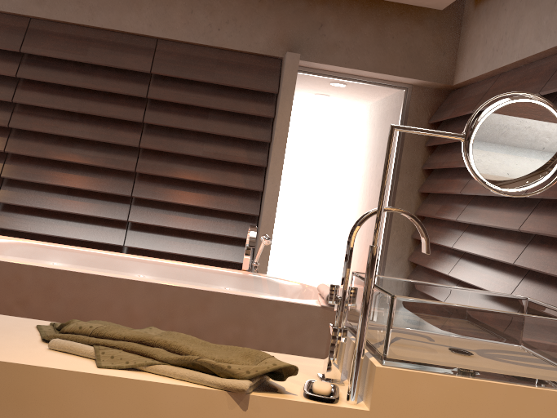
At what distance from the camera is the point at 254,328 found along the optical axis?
3.13 m

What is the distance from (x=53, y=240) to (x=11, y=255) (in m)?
1.72

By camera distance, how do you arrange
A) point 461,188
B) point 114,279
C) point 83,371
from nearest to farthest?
point 83,371
point 114,279
point 461,188

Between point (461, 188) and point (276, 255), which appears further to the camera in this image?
point (276, 255)

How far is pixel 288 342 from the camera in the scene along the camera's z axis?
3.14m

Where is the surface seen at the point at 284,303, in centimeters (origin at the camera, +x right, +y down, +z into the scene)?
(2, 40, 314)

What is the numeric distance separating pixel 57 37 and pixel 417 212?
3152mm

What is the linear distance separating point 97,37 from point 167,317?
122 inches

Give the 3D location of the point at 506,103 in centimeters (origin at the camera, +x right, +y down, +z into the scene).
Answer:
(39, -18, 126)

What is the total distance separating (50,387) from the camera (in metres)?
1.22

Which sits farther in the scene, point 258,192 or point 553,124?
point 258,192

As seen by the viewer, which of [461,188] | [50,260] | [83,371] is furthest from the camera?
[461,188]

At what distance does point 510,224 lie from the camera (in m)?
4.17

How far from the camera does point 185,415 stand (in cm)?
125

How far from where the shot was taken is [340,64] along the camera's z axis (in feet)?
18.5

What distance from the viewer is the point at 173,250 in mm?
5476

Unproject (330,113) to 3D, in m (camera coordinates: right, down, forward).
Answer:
(0.43, -0.79, 5.92)

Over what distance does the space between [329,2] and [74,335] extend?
4686 mm

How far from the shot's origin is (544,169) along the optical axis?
1299 mm

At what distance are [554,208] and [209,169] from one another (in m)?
2.61

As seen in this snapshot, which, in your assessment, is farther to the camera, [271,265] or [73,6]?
[271,265]

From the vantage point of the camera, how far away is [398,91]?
5970 millimetres

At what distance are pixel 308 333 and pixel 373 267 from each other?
191 cm
